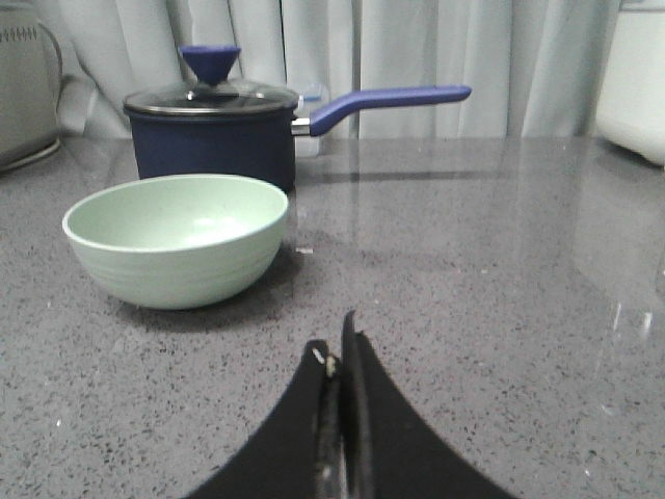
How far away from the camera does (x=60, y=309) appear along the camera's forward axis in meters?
0.314

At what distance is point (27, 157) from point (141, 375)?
0.488 m

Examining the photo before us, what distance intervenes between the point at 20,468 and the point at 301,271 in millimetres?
195

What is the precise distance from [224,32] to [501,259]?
0.520 metres

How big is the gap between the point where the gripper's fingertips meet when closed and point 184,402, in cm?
14.4

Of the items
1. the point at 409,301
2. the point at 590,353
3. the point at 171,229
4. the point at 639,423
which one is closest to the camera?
the point at 639,423

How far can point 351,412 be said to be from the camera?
3.39 inches

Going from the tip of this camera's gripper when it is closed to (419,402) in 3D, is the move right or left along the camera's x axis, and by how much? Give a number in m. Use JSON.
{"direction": "right", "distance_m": 0.037}

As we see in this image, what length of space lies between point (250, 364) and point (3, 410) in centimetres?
11.2

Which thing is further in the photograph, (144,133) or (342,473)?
(144,133)

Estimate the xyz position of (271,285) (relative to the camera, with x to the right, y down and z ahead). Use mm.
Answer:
(-43, 31, 338)

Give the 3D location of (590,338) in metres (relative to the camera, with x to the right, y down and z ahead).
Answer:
(0.137, 0.054, 0.276)

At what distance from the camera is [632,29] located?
565 mm

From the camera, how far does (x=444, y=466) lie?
67 mm

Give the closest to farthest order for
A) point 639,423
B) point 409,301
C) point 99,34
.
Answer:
point 639,423 < point 409,301 < point 99,34

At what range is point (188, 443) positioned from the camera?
0.700 ft

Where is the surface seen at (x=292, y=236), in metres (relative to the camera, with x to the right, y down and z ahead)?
(-0.035, -0.002, 0.413)

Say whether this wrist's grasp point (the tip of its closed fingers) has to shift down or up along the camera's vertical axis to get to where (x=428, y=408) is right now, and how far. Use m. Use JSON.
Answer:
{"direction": "down", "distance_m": 0.044}

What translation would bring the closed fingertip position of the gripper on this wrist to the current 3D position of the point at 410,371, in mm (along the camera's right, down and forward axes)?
(36, 34, 135)

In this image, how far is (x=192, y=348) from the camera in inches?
10.80

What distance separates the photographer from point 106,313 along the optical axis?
1.015 feet

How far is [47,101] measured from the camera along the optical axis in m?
0.650

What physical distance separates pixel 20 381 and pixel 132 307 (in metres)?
0.075

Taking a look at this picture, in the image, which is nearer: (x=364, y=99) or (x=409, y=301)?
(x=409, y=301)

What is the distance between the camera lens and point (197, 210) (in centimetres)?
38.0

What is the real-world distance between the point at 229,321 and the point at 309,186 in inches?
10.15

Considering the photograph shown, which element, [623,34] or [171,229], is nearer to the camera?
[171,229]
